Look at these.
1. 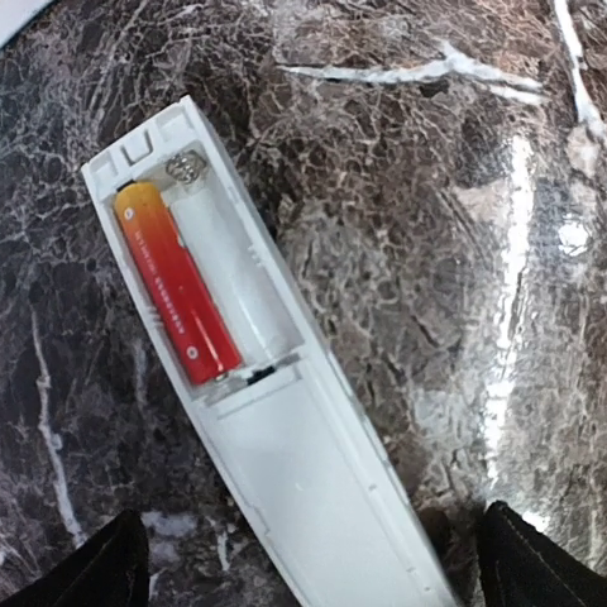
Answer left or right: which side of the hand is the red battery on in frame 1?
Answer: left
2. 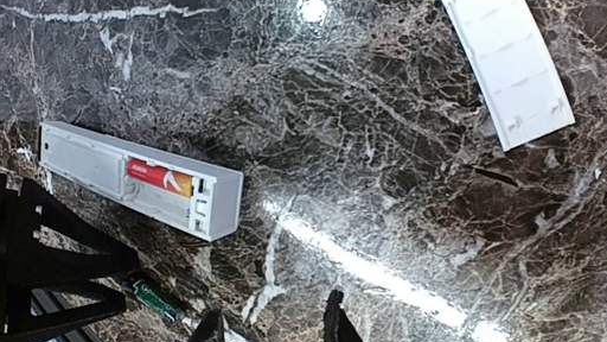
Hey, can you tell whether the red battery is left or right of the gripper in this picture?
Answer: left
